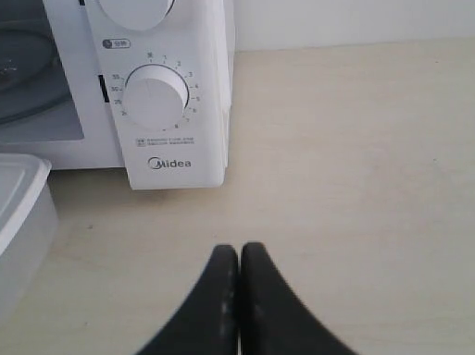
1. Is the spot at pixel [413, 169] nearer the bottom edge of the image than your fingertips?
No.
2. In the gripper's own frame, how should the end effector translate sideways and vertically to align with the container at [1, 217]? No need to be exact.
The gripper should go 0.16m to the left and 0.08m down.
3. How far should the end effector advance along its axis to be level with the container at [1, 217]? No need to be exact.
Around 0.18m to go.
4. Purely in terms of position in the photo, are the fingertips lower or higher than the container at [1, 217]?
The fingertips are lower in the photo.
